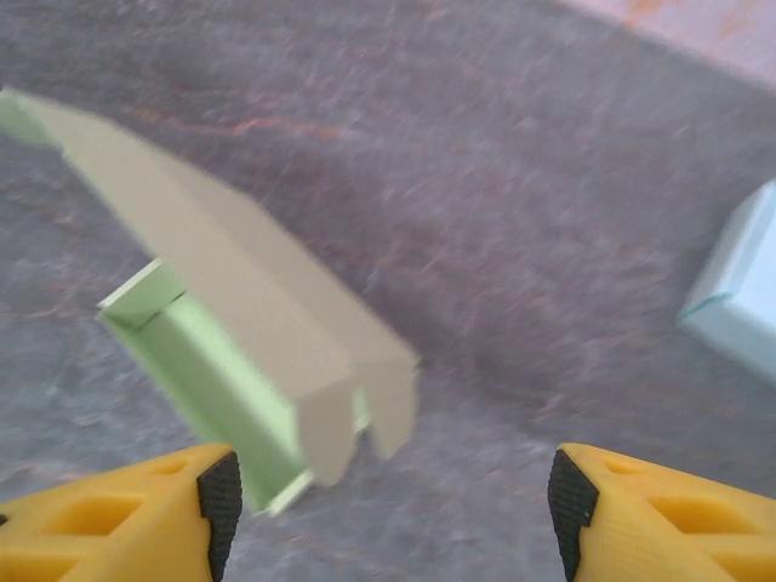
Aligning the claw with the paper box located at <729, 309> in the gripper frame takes 19.6 cm to the right and 5.9 cm down.
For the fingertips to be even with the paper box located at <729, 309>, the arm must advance 17.2 cm.
